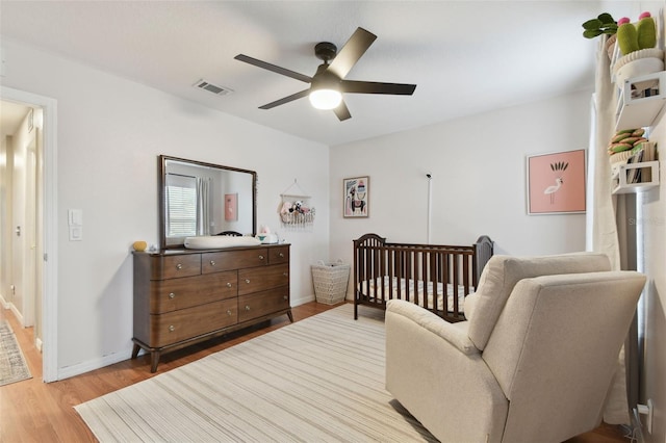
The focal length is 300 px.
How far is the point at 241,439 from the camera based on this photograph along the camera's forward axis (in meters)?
1.57

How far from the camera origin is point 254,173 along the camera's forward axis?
3682 millimetres

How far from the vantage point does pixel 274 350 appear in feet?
8.73

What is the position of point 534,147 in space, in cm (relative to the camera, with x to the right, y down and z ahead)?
(206, -76, 309)

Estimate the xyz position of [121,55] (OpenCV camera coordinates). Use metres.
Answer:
(-1.55, -1.22, 2.22)

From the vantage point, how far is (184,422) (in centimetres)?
170

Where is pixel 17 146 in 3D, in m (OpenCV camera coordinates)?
(-3.74, -0.89, 3.58)

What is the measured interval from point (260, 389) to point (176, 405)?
0.51 meters

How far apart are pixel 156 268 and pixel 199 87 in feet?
5.38

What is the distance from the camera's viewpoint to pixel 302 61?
2.30 metres

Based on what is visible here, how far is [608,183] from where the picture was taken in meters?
1.66

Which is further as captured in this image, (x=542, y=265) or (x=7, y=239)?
(x=7, y=239)

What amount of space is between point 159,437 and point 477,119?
3.89 metres

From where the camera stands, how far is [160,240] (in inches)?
111

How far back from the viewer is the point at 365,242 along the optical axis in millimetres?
3848

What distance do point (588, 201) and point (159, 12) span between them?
342 cm

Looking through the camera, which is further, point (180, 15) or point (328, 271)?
point (328, 271)

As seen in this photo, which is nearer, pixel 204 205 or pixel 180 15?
pixel 180 15

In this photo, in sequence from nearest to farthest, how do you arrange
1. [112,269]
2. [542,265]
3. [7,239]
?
[542,265] → [112,269] → [7,239]

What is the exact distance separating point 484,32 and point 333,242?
3353 millimetres

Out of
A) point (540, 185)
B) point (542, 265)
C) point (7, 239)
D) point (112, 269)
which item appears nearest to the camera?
point (542, 265)

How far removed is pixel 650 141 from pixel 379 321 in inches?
108

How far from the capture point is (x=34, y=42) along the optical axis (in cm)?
206
